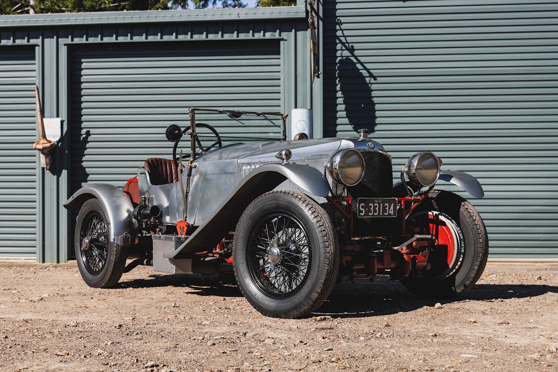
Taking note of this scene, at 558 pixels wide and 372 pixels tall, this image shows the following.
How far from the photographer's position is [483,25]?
27.2 feet

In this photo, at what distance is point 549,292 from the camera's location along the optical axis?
18.8ft

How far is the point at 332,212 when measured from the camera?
4.67 m

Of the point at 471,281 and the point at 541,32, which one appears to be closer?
the point at 471,281

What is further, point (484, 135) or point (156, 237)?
point (484, 135)

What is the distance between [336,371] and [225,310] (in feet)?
6.17

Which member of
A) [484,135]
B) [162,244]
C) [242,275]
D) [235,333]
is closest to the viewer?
[235,333]

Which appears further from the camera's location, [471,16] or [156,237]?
[471,16]

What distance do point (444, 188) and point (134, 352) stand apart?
5846 mm

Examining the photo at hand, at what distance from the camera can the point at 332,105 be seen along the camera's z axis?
27.6ft

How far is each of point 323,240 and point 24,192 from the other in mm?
6148

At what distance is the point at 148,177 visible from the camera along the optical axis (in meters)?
6.18

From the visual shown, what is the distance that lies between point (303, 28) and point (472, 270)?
4.60m

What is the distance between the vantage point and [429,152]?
488cm

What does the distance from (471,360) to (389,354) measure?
418 mm

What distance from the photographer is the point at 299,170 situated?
4281 millimetres

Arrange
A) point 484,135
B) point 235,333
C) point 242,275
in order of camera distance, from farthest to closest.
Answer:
point 484,135, point 242,275, point 235,333

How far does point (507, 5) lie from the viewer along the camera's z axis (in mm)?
8289

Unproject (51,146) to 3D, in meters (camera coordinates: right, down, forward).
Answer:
(-3.10, -0.54, 8.42)

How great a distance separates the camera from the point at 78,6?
16.2 m

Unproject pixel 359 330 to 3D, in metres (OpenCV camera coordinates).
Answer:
(0.51, 0.92, 3.93)

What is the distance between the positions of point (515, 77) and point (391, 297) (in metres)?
4.29

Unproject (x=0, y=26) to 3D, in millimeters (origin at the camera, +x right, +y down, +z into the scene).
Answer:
(-3903, -2240, 8672)
